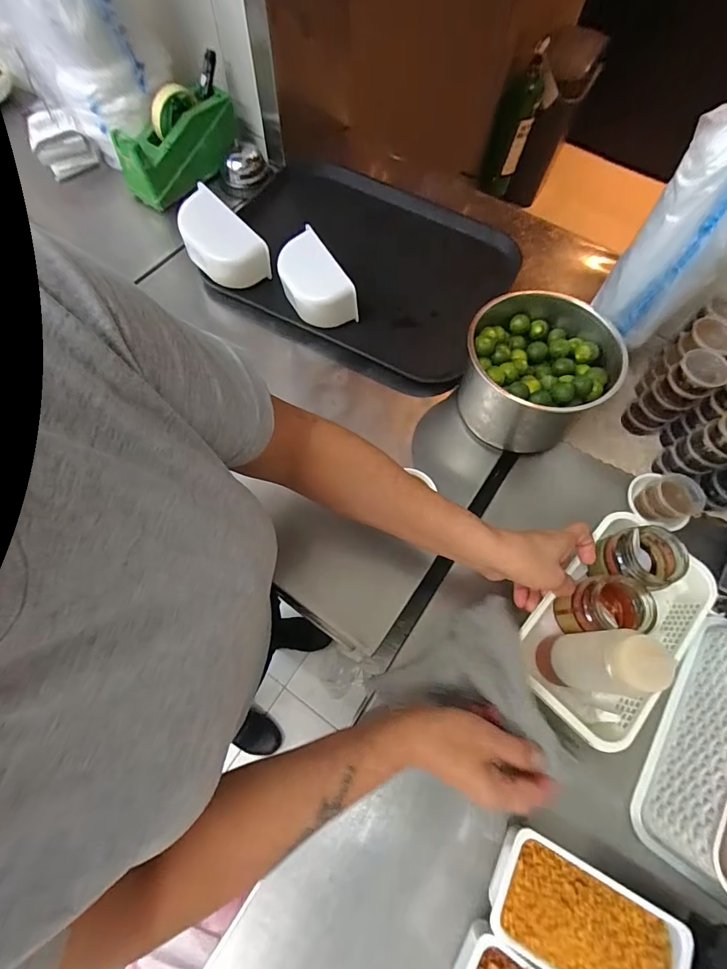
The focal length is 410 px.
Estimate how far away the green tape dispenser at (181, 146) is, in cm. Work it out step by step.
Edge pixels: (124, 180), (235, 116)
Actual span ≈ 21.3 cm
Apparent span = √((235 - 124)² + (180 - 116)²) = 128 px
Distance = focal length × actual span / apparent span = 410 × 21.3 / 128 = 68.2 cm
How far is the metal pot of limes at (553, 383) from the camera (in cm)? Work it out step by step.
Edge pixels: (464, 373), (627, 372)
Actual span ≈ 21.2 cm
Apparent span = √((627 - 464)² + (373 - 372)²) = 163 px
Distance = focal length × actual span / apparent span = 410 × 21.2 / 163 = 53.3 cm
